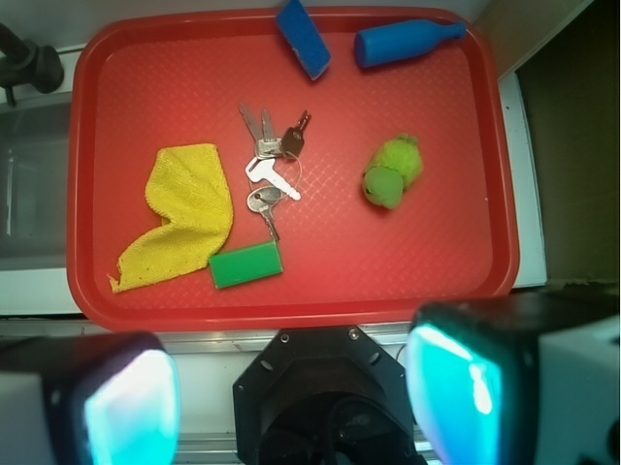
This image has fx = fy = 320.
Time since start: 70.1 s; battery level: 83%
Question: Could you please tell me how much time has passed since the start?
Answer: 70.1 s

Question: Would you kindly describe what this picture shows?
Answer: A red tray holds a bunch of keys, a yellow cloth, a blue bottle-shaped object, a blue block, a green block and a small green toy, with parts of a gripper visible at the bottom.

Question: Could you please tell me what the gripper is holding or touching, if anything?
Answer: Nothing.

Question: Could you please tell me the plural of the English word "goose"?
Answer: Geese.

Question: From this vantage point, how far off is the tray at (291, 312), in cm?
Answer: 30.3 centimetres.

